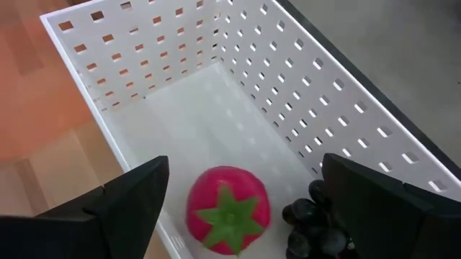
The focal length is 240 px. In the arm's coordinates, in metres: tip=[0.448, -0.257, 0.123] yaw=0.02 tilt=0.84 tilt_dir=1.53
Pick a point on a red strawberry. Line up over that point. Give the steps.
Red strawberry: pixel (228, 209)
Spot straight below the gripper: (241, 188)
Gap right in the image ~ -0.008 m
Gap up in the image ~ -0.014 m
Image right, in the arm's axes = (cos(yaw), sin(yaw)) = (cos(0.02), sin(0.02)) = (1.000, 0.020)
Image up, in the arm's axes = (-sin(yaw), cos(yaw)) = (-0.020, 1.000)
Move = gap right * image right + gap up * image up = -0.008 * (1.000, 0.020) + (-0.014) * (-0.020, 1.000) = (-0.008, -0.014) m
New position = tip + move = (0.448, -0.257) + (-0.008, -0.014) = (0.440, -0.271) m
Length of the move = sqrt((-0.008)**2 + (-0.014)**2) = 0.016 m
Lined up before the move (within 0.02 m)? 0.016 < 0.02, so yes
